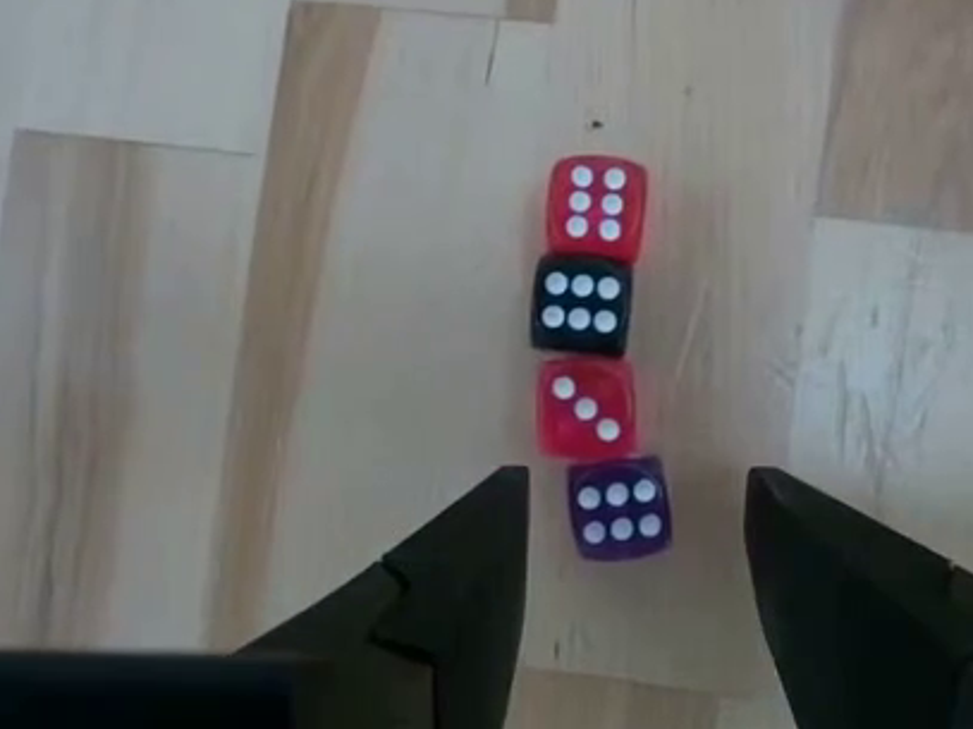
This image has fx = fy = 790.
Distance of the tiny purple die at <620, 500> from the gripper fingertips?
0.005 m
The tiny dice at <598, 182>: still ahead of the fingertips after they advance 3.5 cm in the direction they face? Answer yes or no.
no
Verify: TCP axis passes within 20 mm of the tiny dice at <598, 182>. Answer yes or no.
no
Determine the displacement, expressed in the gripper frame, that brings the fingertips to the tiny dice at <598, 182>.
0.007 m left, 0.041 m up and 0.015 m forward
